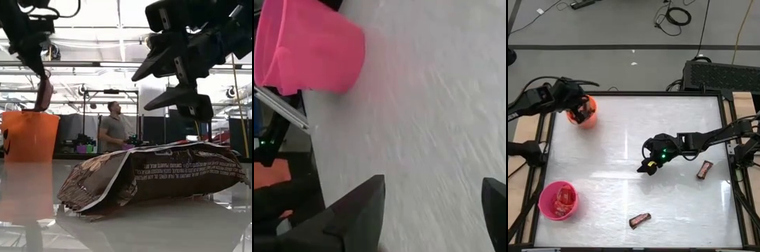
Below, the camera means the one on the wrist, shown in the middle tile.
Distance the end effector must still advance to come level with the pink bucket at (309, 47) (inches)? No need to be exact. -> 9 in.
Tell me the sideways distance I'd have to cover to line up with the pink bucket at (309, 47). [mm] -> 134 mm left.
